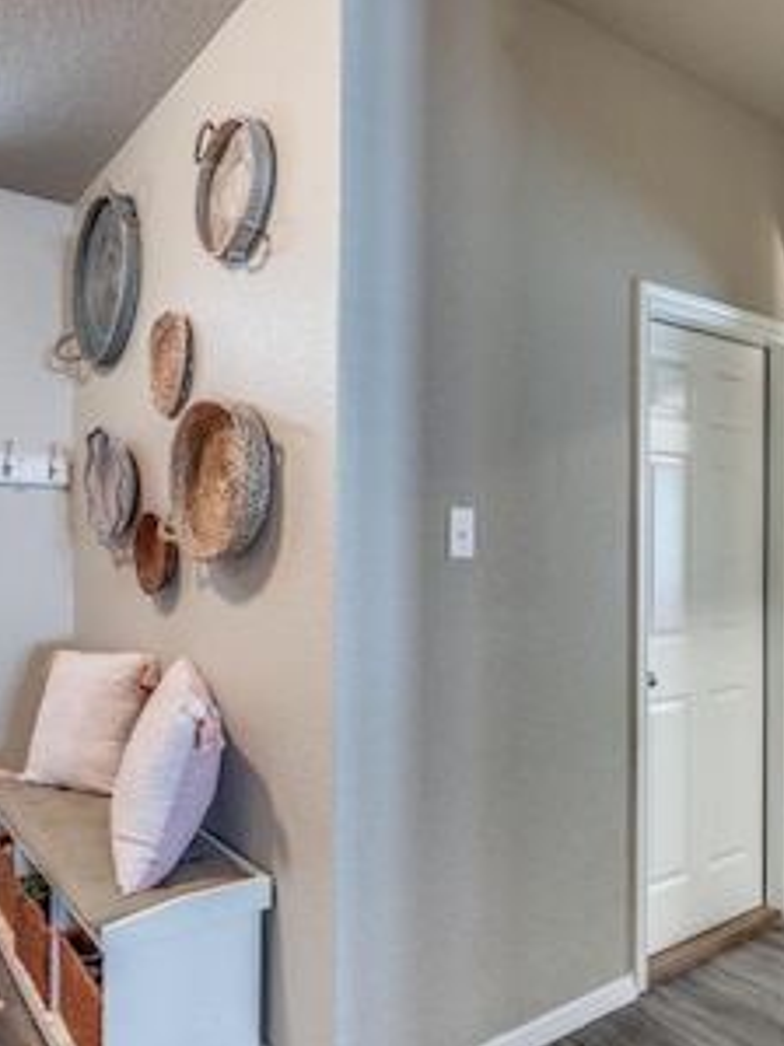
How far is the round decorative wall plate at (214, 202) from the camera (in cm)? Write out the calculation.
Edge pixels: (234, 116), (234, 269)
Real size: about 37.0 cm
Size in pixels = 269 - 116 = 153 px
Focal length: about 820 px
Distance = focal length * real size / size in pixels = 820 * 37.0 / 153 = 198.3 cm
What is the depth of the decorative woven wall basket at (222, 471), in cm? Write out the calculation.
Edge pixels: (220, 400), (220, 562)
Real size: about 40.0 cm
Size in pixels = 562 - 400 = 162 px
Distance = focal length * real size / size in pixels = 820 * 40.0 / 162 = 202.5 cm
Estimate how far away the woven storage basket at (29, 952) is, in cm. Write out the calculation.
Edge pixels: (34, 901), (45, 1008)
Real size: about 29.1 cm
Size in pixels = sqrt((45 - 34)^2 + (1008 - 901)^2) = 108 px
Distance = focal length * real size / size in pixels = 820 * 29.1 / 108 = 220.9 cm
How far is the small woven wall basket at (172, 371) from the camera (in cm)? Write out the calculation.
Edge pixels: (171, 310), (171, 418)
Real size: about 30.3 cm
Size in pixels = 418 - 310 = 108 px
Distance = focal length * real size / size in pixels = 820 * 30.3 / 108 = 230.1 cm
